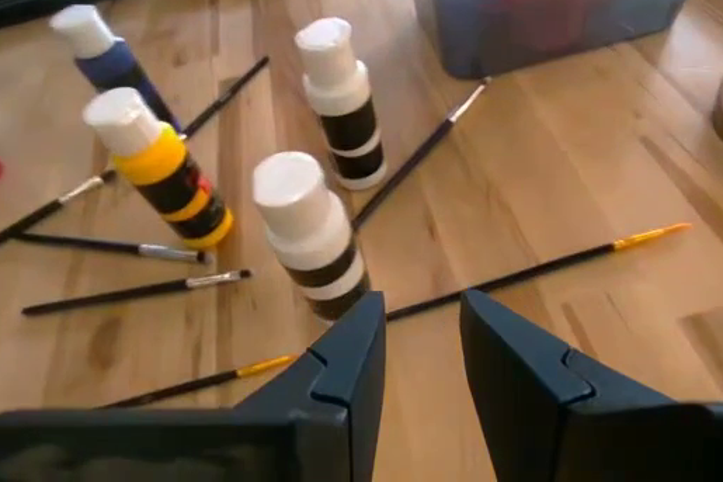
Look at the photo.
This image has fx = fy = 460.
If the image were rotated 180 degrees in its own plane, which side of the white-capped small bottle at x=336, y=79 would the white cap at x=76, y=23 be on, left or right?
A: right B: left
A
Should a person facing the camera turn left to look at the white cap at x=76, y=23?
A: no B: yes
A
